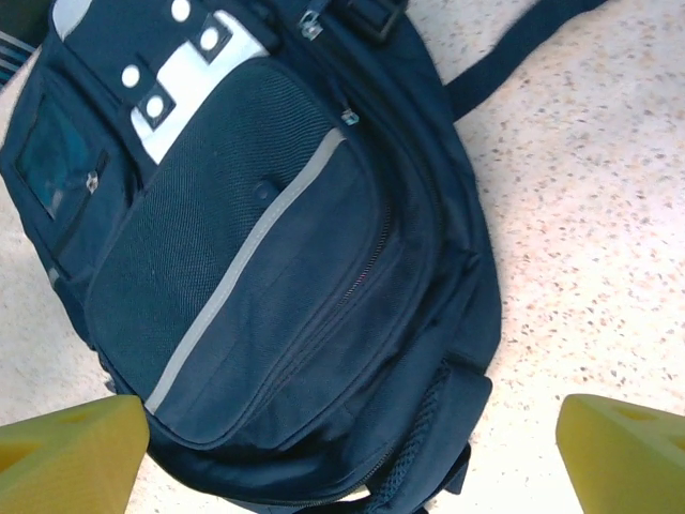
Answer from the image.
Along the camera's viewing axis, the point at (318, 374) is 22.6 cm out.
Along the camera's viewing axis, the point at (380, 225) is 19.6 cm out.
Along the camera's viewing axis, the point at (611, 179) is 22.5 cm out.
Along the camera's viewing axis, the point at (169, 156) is 27.5 cm out.
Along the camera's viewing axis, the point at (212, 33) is 27.9 cm out.
